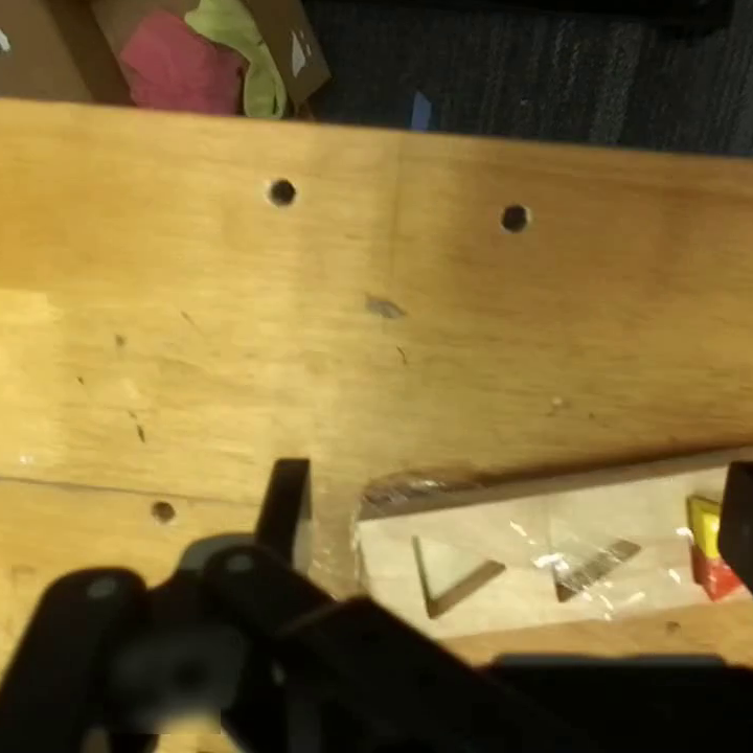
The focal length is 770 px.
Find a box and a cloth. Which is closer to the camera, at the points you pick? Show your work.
Box: pixel (48, 43), depth ≈ 89.7 cm
Cloth: pixel (187, 69), depth ≈ 103.7 cm
Comparison: 89.7 < 103.7
Closer to the camera: box
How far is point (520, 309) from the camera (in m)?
0.260
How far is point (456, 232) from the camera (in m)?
0.255
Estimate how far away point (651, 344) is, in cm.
26.0
